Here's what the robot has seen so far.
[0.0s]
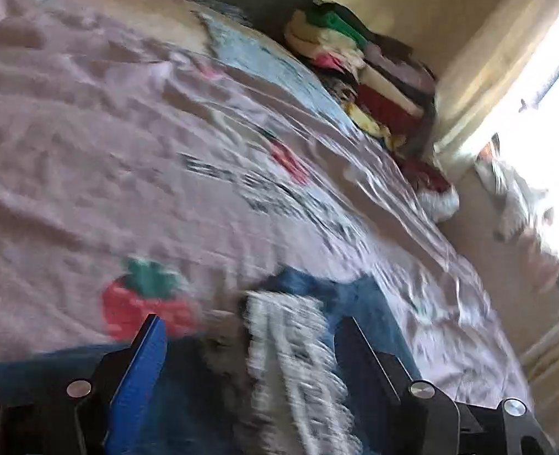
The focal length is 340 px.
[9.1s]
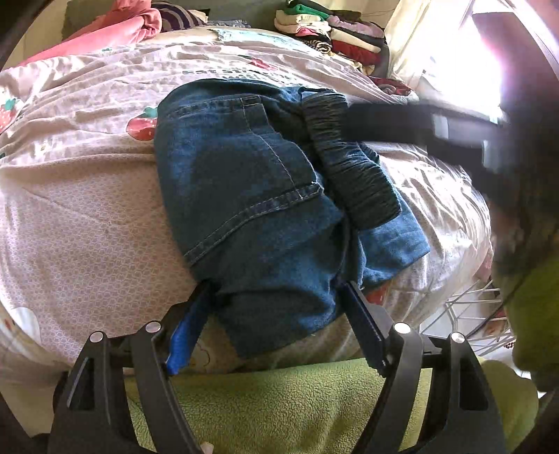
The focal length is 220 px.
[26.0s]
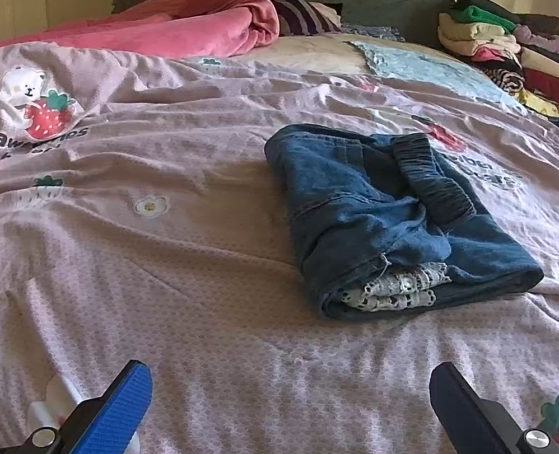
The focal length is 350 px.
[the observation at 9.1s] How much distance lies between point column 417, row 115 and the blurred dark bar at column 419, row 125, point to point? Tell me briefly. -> They're about 0.007 m apart.
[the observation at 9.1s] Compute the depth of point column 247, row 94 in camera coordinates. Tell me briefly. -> The depth is 0.129 m.
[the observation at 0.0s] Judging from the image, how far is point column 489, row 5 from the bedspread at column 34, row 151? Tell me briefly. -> Around 2.759 m.
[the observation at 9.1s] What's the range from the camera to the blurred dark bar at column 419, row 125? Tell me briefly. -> Depth: 0.068 m.
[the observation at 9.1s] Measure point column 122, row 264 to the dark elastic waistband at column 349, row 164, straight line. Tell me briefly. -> Roughly 0.151 m.
